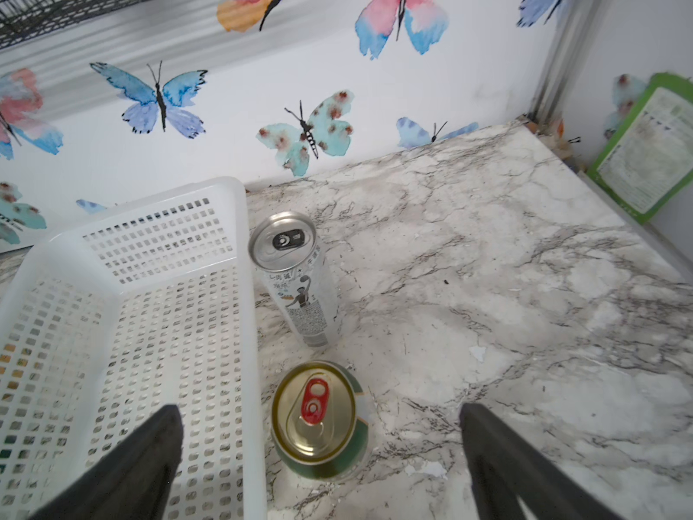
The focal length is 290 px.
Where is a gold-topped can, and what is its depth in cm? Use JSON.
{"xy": [322, 401], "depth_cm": 18.0}
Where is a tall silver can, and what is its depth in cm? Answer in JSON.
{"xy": [287, 255], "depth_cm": 21.2}
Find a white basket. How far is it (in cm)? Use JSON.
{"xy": [122, 329], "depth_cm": 37.4}
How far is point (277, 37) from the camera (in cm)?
36.4
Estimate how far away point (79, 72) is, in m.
0.370
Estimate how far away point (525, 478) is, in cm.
6.9
